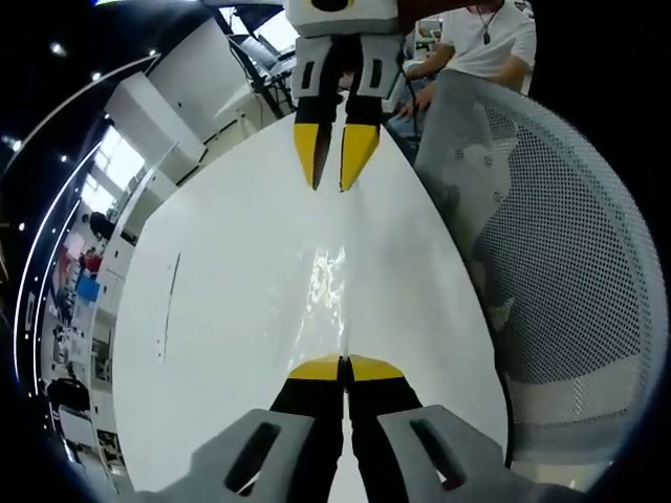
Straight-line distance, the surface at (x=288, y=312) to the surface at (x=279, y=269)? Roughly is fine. I'd say 71 mm.
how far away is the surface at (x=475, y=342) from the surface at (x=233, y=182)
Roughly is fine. ~615 mm
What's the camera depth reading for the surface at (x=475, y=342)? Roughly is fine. Looks like 183 mm.
